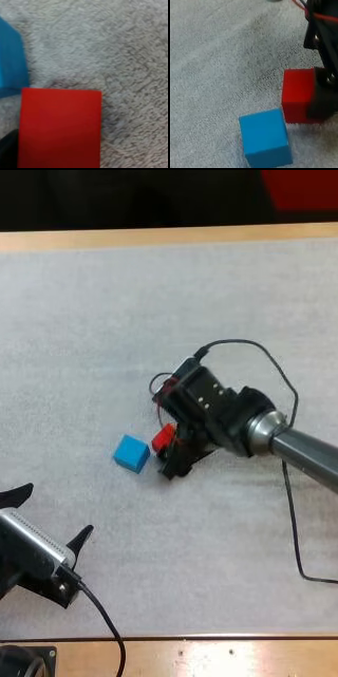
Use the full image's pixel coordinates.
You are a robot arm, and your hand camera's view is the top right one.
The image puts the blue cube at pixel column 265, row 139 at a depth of 14.1 inches.
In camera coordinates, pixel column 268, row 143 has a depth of 14.0 inches.
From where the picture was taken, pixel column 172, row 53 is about 19.5 inches away.
